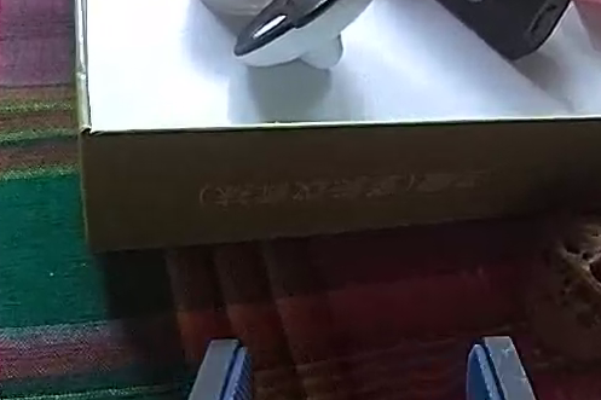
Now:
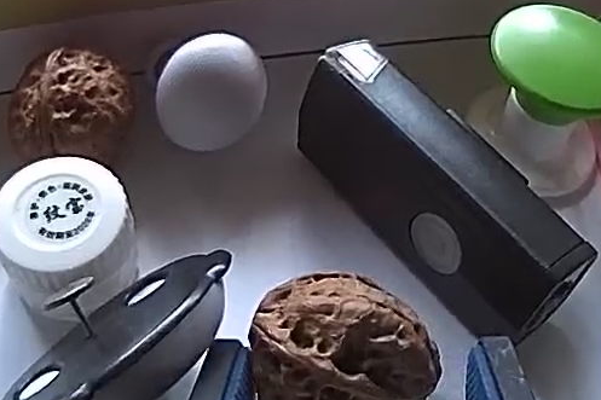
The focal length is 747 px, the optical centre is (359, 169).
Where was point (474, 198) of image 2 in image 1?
out of view
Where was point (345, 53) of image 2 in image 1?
out of view
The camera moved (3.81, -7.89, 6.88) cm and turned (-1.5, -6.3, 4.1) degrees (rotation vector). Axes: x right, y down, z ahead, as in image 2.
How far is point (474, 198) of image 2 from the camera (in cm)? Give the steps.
Same point in image 1: out of view, so can't triangulate
Estimated depth ≈ 13.1 cm
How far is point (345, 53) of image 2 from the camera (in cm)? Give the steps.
Same point in image 1: out of view, so can't triangulate
Estimated depth ≈ 15.0 cm
